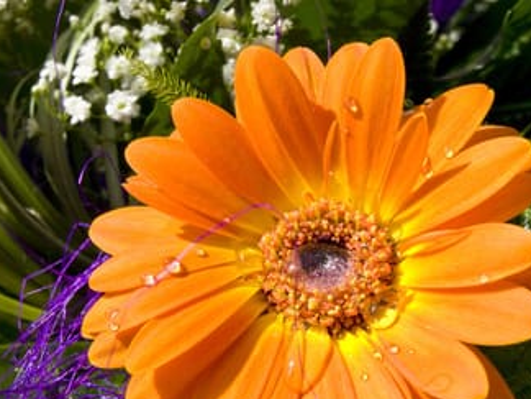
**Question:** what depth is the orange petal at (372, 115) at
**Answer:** Approximately 26.0 centimeters.

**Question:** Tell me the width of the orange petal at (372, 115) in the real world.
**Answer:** Approximately 1.2 centimeters.

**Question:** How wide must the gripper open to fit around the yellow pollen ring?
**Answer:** Approximately 2.6 centimeters.

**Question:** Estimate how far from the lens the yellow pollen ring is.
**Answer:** Approximately 28.7 centimeters.

